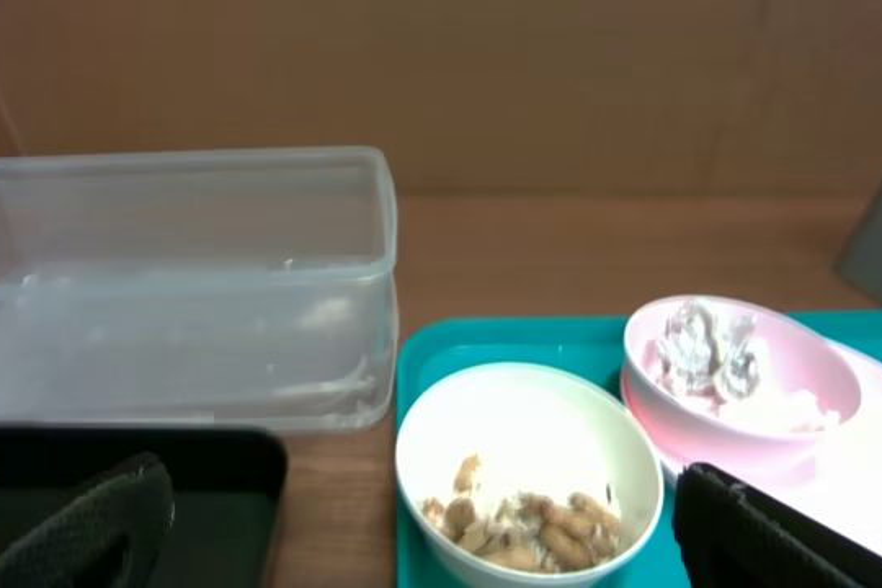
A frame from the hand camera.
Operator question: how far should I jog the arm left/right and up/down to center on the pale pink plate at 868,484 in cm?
23.6cm to the right / 14.1cm down.

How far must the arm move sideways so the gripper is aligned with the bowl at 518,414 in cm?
5.2cm to the right.

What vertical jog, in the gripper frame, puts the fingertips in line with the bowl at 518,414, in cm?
11.5cm down.

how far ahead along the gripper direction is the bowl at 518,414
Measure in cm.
About 16.4cm.

